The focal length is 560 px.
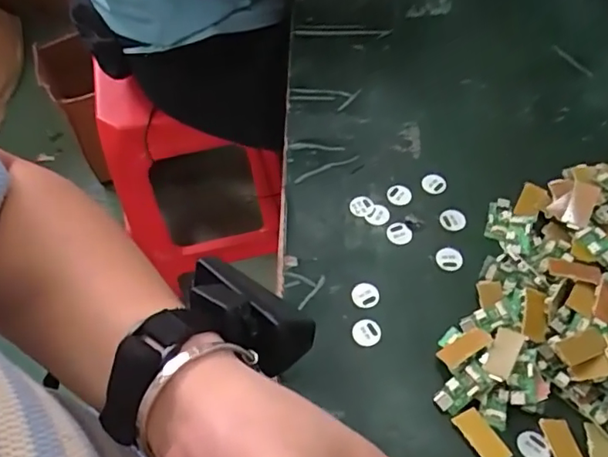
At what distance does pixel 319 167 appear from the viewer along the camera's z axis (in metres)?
0.42

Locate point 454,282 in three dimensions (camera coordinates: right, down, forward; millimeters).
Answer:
(97, 35, 361)

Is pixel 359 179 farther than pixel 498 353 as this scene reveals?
Yes

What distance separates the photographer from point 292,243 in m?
0.38

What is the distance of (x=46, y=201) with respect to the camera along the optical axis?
0.30 meters

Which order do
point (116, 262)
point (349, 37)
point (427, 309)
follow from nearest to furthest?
point (116, 262) < point (427, 309) < point (349, 37)

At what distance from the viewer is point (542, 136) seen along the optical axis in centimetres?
44.3

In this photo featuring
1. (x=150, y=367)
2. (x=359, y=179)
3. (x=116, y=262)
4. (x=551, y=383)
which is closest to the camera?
(x=150, y=367)

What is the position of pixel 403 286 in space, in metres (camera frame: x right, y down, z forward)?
(0.064, 0.038, 0.360)

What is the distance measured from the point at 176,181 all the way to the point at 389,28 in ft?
3.15

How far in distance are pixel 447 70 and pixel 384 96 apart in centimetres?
6.3

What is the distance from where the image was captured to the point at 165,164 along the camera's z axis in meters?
1.36

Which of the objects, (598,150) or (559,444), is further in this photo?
(598,150)

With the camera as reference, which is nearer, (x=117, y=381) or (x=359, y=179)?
(x=117, y=381)

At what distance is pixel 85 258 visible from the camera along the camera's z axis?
28.3 centimetres

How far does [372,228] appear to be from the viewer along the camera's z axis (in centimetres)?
38.6

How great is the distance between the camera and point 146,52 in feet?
2.52

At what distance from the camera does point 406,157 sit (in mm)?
426

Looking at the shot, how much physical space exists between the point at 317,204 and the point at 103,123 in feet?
2.02

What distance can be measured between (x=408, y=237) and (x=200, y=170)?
1.07m

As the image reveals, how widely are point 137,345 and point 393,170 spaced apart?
0.24 m

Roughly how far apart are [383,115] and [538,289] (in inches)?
7.52

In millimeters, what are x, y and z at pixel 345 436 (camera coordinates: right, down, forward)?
(16, 79, 213)
